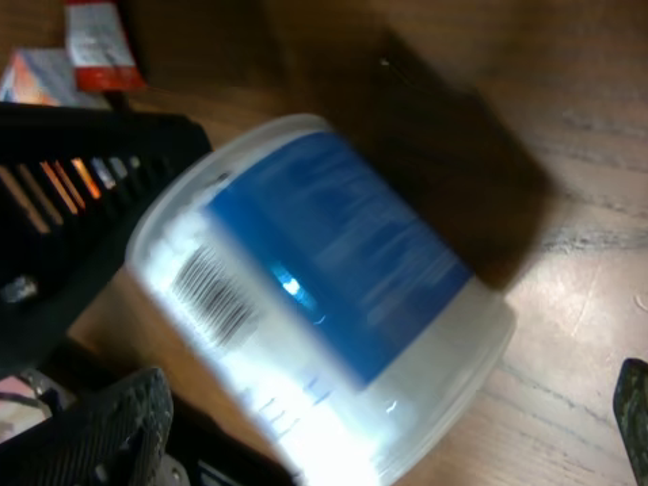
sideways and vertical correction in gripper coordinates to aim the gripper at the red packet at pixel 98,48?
Left 12.5 cm / up 6.9 cm
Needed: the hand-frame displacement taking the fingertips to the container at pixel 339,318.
Left 1.1 cm / up 1.1 cm / forward 1.5 cm
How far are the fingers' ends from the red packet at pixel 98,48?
19.6 cm
